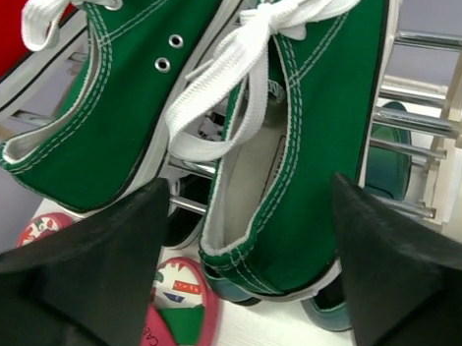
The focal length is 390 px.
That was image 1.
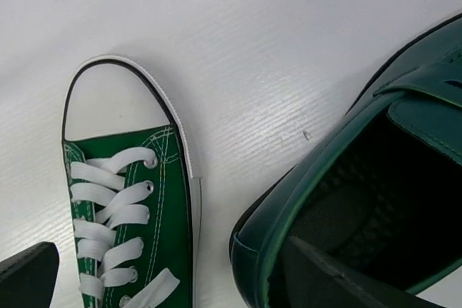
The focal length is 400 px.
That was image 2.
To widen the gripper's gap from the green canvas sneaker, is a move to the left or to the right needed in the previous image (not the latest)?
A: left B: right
A: left
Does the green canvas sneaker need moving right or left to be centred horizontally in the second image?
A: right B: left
A: right
